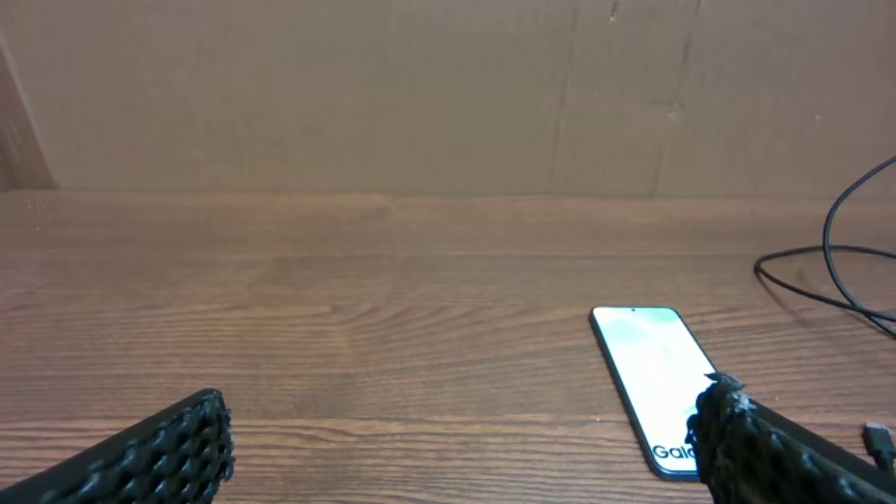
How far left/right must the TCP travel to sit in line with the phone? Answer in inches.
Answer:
6.2 to the right
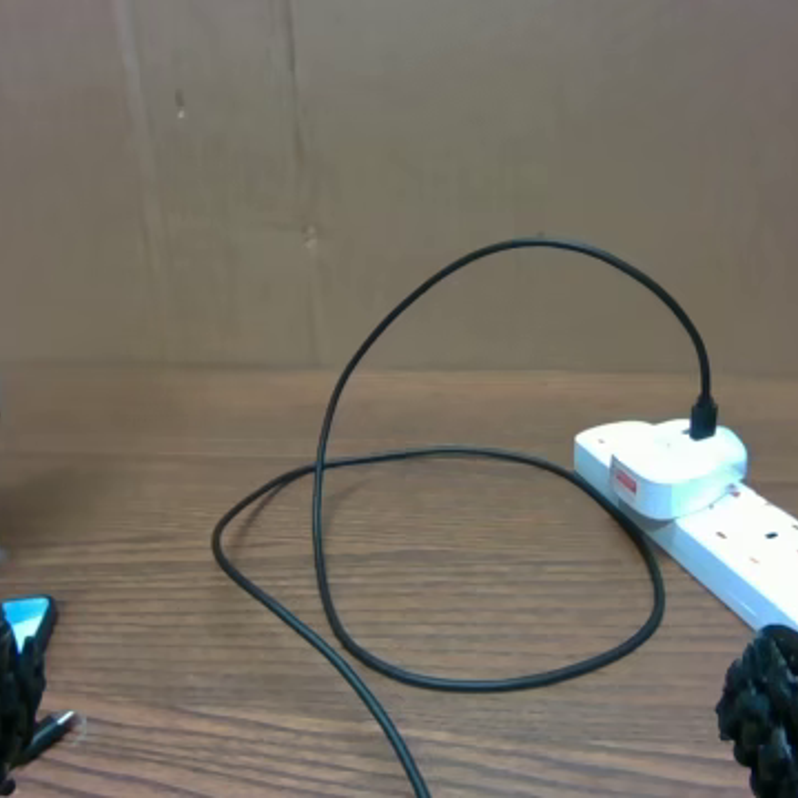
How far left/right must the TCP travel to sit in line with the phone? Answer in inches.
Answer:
7.5 to the left
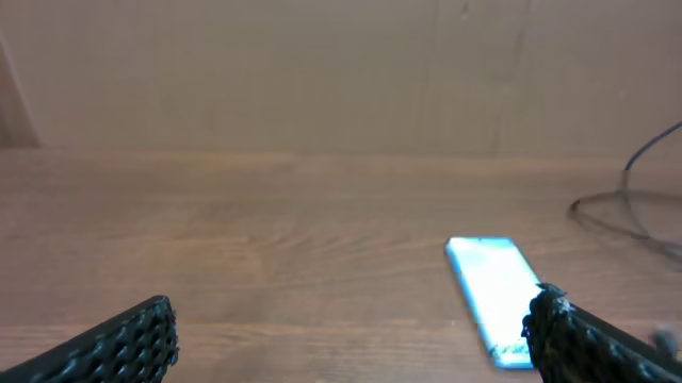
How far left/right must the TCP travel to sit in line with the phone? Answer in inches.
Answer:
6.1 to the right
